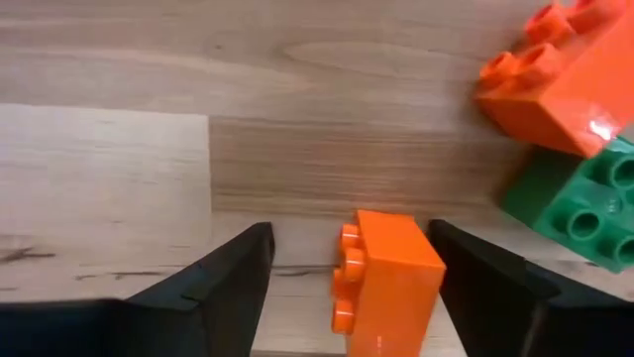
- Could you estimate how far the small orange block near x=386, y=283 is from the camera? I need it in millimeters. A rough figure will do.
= 76
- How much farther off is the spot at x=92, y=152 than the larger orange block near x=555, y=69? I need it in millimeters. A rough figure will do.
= 34
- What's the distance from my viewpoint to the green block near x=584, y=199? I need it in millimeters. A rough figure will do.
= 86
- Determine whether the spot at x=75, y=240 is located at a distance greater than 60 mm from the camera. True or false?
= true
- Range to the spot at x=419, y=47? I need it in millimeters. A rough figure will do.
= 95
